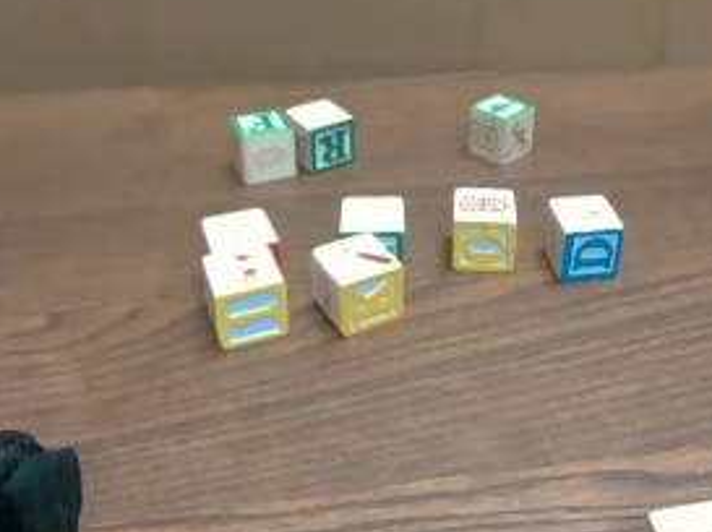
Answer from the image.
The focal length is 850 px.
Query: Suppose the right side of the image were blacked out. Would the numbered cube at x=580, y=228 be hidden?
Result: Yes
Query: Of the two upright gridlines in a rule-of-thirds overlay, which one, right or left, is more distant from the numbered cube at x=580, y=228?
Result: Left
